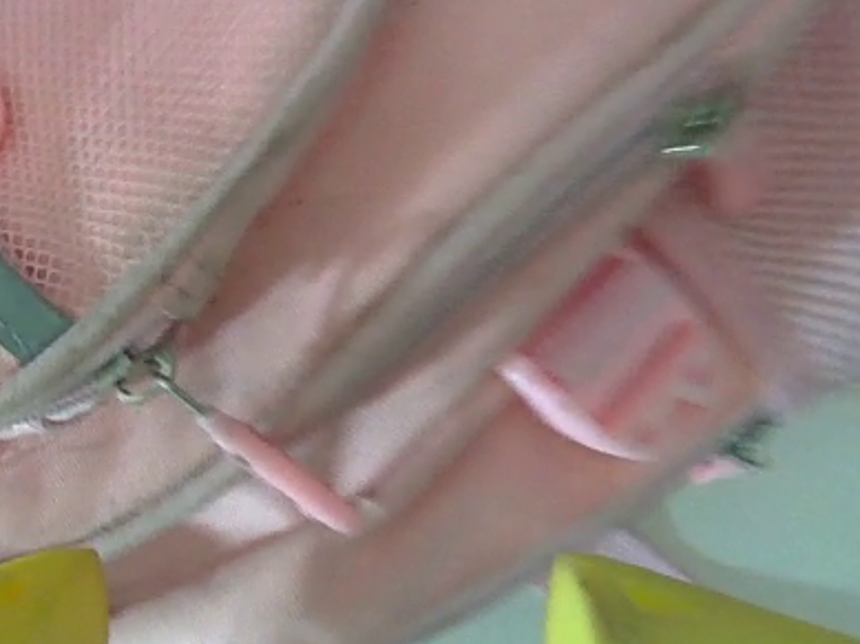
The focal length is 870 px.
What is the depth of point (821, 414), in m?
0.201
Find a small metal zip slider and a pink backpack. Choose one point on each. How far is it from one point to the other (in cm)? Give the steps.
Small metal zip slider: pixel (235, 437), depth ≈ 14.5 cm
Pink backpack: pixel (284, 178), depth ≈ 14.1 cm
Offset across the image ≈ 4.4 cm
Depth offset = 14.5 - 14.1 = 0.4 cm
Straight-line distance = √(offset across the image² + depth offset²) = √(4.4² + 0.4²) = 4.4 cm
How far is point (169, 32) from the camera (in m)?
0.139
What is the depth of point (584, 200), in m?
0.146
